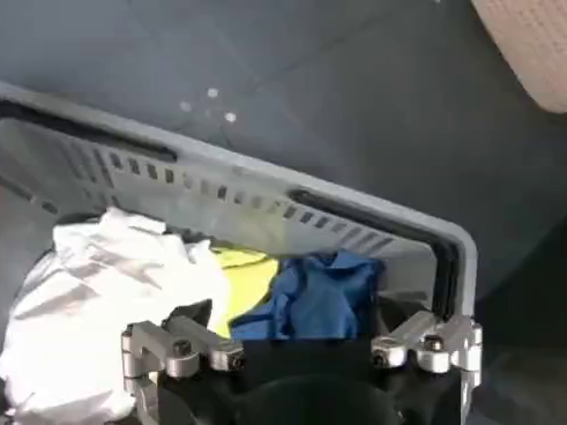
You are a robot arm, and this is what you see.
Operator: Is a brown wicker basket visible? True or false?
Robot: False
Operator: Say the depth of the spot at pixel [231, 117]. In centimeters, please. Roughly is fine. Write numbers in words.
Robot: Fifty-nine centimetres
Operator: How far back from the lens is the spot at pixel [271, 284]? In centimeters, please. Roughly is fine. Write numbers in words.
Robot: Forty-four centimetres
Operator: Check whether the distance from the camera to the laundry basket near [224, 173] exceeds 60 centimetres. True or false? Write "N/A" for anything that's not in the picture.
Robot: False
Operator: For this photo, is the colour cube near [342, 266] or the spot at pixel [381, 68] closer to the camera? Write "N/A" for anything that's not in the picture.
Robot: N/A
